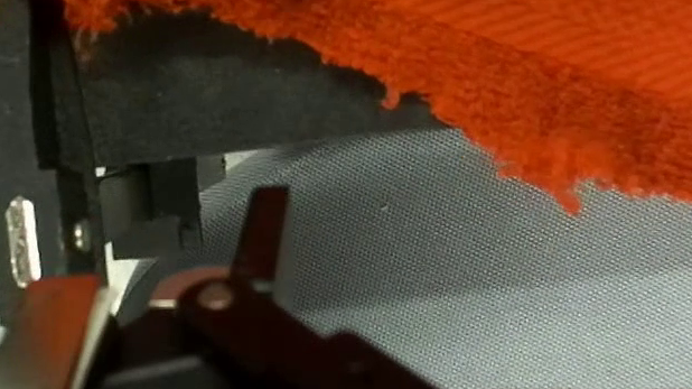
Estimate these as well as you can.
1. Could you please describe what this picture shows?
A close-up view shows dark mechanical gripper parts near a grey woven-textured surface, with a fuzzy orange-red fabric across the top right.
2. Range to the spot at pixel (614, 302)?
roughly 45.7 centimeters
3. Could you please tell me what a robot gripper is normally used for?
It is normally used for grasping and holding objects.
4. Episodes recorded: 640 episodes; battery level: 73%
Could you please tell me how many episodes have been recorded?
640 episodes
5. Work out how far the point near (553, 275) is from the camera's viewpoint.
roughly 45.8 centimeters
